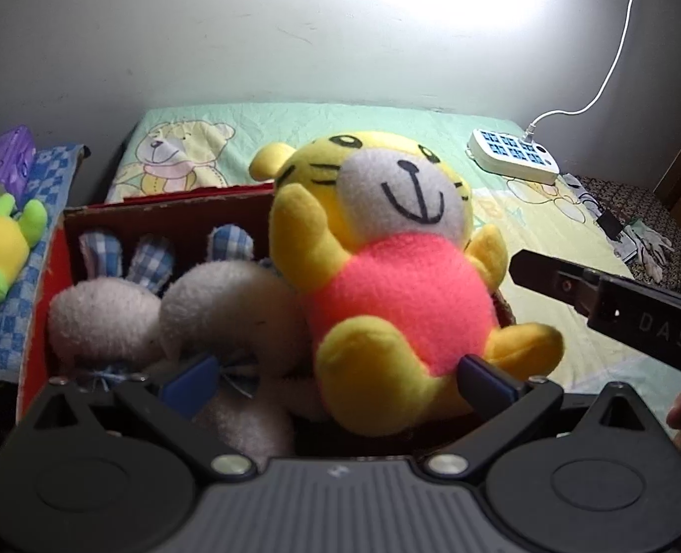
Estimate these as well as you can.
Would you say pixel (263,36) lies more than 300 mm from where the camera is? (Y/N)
Y

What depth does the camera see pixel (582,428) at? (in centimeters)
6.4

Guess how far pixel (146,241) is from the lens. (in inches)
9.3

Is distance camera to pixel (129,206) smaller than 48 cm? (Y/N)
Y

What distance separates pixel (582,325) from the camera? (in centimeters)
39.1

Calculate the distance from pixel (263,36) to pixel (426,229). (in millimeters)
521

